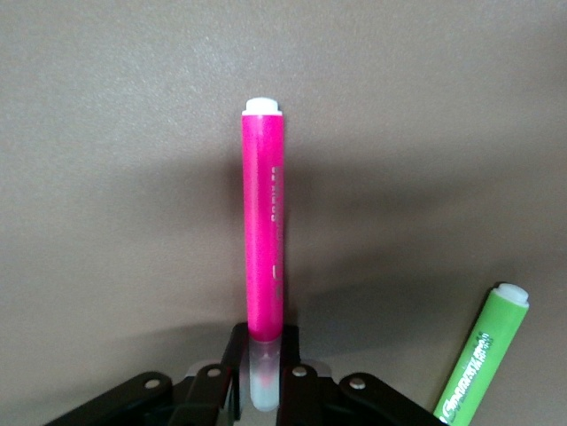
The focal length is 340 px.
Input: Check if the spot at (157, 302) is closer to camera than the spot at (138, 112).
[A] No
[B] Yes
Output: A
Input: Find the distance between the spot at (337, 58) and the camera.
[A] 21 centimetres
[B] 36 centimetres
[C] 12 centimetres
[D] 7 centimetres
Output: C
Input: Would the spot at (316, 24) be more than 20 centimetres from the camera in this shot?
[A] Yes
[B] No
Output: B
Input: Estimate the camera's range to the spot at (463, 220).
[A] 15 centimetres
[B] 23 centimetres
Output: A
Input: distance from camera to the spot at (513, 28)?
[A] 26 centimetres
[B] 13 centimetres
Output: B
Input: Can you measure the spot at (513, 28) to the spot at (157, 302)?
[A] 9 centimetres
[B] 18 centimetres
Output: B
